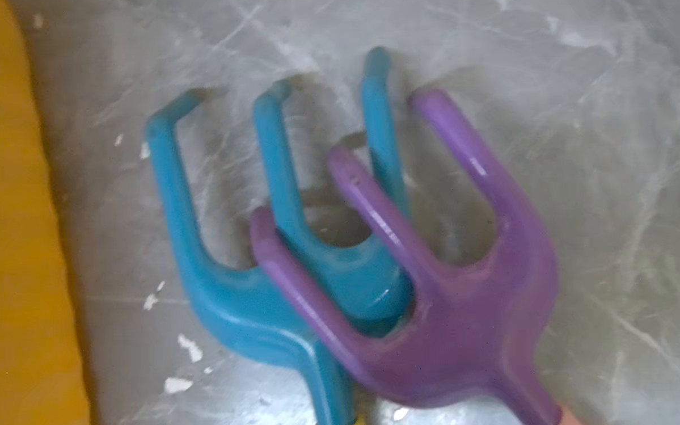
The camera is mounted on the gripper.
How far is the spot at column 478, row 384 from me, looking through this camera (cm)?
The distance from the camera to the spot at column 478, row 384 is 10.7 centimeters.
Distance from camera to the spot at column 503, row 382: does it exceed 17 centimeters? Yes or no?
No.
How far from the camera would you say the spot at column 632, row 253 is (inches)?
In this image, the depth of the spot at column 632, row 253 is roughly 4.7 inches.
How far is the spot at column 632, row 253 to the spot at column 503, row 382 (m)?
The actual distance between the spot at column 632, row 253 and the spot at column 503, row 382 is close to 0.066 meters.
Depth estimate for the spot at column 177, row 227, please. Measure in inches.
The estimated depth of the spot at column 177, row 227 from the camera is 4.9 inches.
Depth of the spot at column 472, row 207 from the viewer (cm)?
Relative to the camera, the spot at column 472, row 207 sits at a depth of 13.1 centimeters.
